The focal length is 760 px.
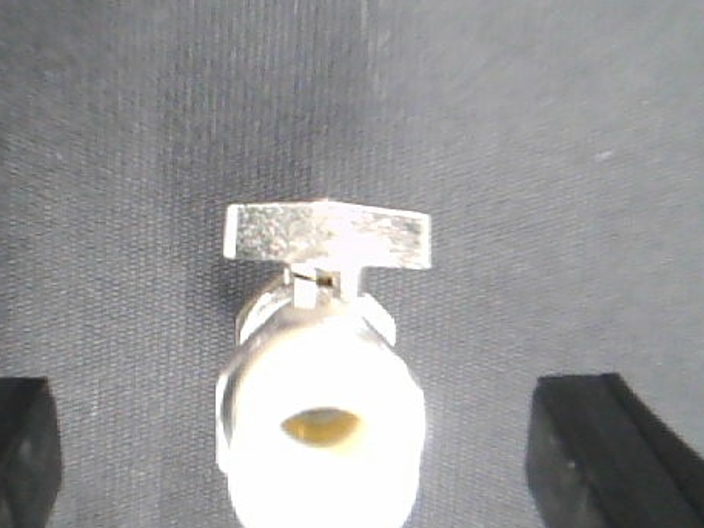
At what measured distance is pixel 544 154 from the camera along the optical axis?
20.5 centimetres

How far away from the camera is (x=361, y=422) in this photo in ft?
0.407

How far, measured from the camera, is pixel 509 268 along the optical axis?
21.0cm

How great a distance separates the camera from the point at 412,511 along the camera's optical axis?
0.707 ft

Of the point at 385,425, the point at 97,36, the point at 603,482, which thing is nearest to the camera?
the point at 603,482

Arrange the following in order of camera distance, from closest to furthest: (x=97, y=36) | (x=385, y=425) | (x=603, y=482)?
(x=603, y=482) < (x=385, y=425) < (x=97, y=36)

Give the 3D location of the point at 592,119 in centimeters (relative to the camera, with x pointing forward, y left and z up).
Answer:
(20.2, -6.2, 3.8)

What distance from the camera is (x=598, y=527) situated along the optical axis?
89 millimetres

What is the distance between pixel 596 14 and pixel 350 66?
0.208 ft

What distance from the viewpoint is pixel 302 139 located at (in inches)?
7.76

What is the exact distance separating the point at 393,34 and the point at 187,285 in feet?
0.279

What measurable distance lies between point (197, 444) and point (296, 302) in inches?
3.67

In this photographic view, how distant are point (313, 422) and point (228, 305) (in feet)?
0.294

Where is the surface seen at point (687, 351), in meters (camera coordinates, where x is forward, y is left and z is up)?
(0.215, -0.089, -0.023)

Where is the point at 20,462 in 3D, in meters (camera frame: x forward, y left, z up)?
(0.094, 0.041, -0.025)

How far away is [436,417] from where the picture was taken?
21.3 cm

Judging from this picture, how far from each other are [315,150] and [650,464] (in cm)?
12.5

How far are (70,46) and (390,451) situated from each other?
0.435 feet

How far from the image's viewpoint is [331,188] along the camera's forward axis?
8.04 inches

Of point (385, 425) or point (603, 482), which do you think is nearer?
point (603, 482)

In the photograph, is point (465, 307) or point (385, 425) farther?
point (465, 307)

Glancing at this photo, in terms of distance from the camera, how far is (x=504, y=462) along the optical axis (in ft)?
0.699

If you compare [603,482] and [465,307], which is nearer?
[603,482]
